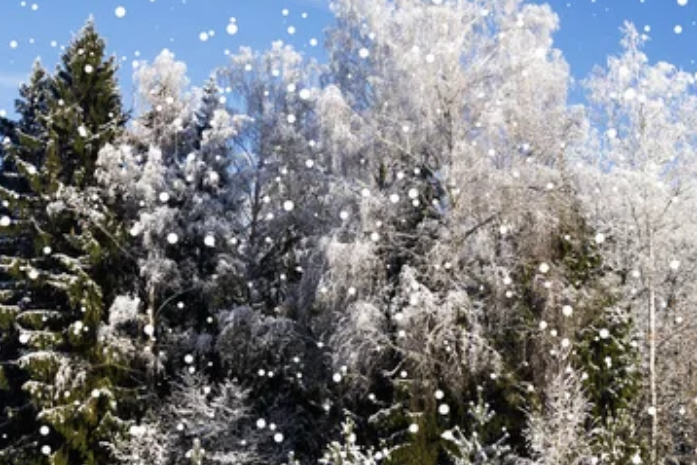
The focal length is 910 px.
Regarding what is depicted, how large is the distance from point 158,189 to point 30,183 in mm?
2877

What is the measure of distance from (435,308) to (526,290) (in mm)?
1904

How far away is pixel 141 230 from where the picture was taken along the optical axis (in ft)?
63.2

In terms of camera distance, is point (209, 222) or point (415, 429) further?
point (209, 222)

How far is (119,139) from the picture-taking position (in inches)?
814

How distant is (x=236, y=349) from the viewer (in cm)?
1840

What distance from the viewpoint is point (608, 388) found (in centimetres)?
1783

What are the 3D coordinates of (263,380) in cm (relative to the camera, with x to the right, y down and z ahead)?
(-181, 316, 1934)

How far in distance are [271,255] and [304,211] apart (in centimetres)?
142

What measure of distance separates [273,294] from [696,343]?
9.83 metres

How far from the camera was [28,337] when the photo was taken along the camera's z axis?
17.5 metres

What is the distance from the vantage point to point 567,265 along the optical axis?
17157 mm

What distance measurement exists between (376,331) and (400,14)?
6.75 m

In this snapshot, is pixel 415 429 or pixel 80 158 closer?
pixel 415 429

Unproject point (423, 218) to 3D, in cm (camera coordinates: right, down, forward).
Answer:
(142, -26, 1757)

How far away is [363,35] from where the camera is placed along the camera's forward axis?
65.5 ft

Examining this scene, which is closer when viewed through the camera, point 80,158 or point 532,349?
point 532,349

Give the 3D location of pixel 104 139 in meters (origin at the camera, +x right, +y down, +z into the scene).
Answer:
(-5.46, -2.09, 20.22)

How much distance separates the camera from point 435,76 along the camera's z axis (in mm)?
17812

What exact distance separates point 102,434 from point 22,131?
9203mm

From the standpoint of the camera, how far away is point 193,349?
19293 millimetres
